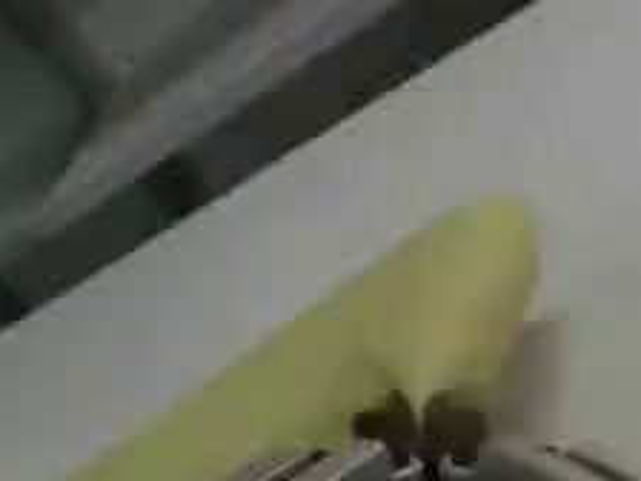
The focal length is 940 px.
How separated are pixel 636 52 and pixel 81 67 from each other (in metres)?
1.207

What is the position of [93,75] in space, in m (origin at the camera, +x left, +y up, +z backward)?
(0.346, 0.254, -1.462)

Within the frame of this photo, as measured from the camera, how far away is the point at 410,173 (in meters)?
0.434

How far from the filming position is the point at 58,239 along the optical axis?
4.132ft

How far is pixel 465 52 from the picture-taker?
49.0 cm

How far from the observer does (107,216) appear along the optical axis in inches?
53.55

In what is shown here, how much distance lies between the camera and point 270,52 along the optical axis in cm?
103.9

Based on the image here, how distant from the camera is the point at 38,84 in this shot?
4.533 ft

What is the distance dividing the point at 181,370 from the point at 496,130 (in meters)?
0.185

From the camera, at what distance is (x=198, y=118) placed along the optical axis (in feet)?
3.604

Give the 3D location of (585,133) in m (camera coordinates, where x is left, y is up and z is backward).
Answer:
(-0.102, 0.041, -0.353)

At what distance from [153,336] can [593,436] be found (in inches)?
12.00

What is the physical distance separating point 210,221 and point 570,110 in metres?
0.264

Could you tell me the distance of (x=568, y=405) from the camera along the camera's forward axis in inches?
10.20

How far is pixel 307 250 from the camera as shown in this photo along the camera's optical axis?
0.451 meters

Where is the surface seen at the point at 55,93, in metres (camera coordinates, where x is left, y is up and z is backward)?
(0.386, 0.217, -1.401)
